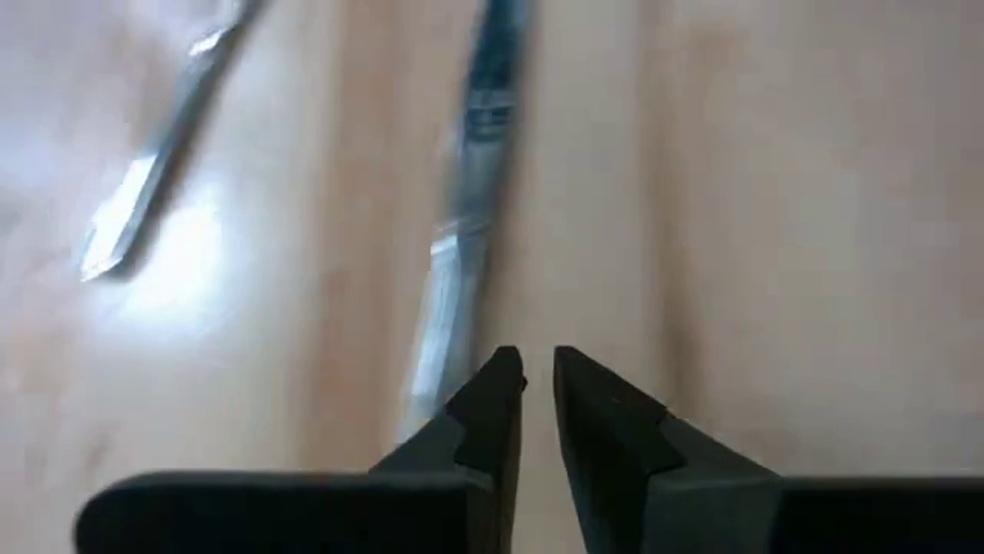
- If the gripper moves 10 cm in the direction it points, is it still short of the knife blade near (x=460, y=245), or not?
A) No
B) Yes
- A
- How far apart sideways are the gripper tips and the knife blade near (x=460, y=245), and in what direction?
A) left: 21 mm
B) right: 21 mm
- A
